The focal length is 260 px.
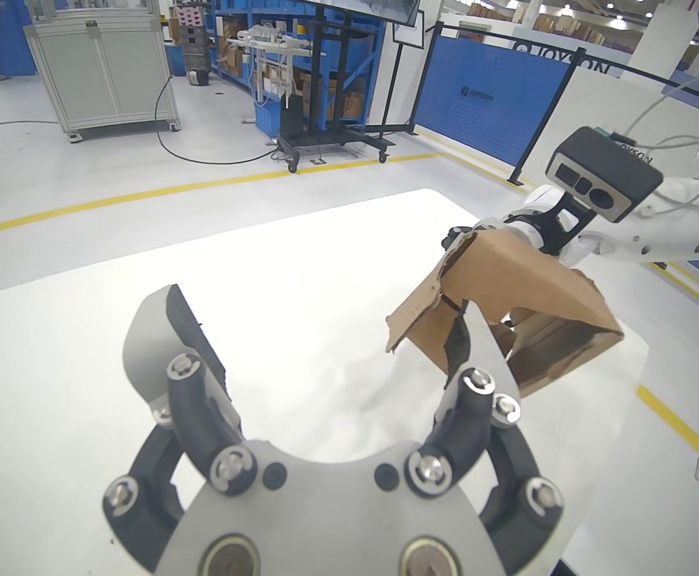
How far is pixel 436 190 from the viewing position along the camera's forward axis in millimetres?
2239

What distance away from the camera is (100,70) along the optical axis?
1.93 meters

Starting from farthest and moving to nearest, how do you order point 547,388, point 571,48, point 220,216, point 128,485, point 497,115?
1. point 497,115
2. point 571,48
3. point 220,216
4. point 547,388
5. point 128,485

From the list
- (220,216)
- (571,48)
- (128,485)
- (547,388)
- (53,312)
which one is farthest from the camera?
(571,48)

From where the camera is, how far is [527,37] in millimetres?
2265

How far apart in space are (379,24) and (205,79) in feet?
11.21

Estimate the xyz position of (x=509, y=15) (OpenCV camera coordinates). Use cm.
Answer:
(200.3, -314.6, 264.9)

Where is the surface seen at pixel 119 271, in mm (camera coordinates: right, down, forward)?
(-316, -30, 373)

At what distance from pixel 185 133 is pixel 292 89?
114.1cm

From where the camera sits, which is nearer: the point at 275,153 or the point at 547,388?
the point at 547,388

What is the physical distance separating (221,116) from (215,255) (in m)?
3.46

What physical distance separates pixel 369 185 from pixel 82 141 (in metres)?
2.62

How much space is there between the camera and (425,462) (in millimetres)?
61

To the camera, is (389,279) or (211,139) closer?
(389,279)

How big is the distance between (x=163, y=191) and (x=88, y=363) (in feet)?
6.01

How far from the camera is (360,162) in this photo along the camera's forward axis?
7.962ft

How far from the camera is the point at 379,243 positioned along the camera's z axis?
51.7cm

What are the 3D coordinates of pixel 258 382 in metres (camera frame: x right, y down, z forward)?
(-0.087, 0.105, 0.299)

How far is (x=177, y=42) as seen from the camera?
430.1cm

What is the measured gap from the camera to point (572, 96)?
2072 millimetres

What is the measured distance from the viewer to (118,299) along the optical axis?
34.2 centimetres

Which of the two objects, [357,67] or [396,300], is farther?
[357,67]

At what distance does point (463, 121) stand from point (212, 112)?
2969mm
